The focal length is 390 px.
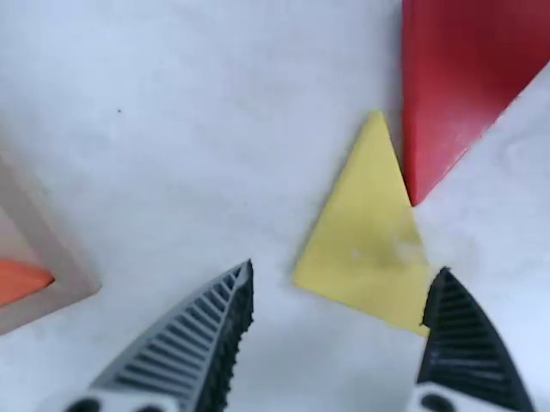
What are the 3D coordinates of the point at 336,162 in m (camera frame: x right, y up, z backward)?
(0.022, 0.016, -0.137)

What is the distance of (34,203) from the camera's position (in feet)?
0.447

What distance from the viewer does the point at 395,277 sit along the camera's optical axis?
15.2 centimetres

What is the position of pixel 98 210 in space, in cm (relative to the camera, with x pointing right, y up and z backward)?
(-6.3, -0.1, -13.8)

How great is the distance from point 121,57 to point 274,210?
7.1 cm

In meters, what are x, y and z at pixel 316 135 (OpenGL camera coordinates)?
(0.014, 0.025, -0.134)

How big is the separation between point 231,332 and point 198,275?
0.169ft

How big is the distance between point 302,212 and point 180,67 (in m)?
0.064

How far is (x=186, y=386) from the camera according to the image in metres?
0.080

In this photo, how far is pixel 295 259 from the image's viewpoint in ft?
0.485

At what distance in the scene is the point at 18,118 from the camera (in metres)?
0.128

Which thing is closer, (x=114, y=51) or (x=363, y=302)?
(x=114, y=51)

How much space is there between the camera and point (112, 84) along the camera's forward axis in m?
0.126

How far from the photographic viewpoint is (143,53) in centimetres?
12.3

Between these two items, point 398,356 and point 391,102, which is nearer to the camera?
point 391,102

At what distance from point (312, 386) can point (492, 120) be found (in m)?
0.125

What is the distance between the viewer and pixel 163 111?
0.129 m

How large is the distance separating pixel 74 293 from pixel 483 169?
6.18 inches

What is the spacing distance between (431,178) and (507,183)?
3.0 cm

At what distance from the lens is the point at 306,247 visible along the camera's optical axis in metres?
0.146
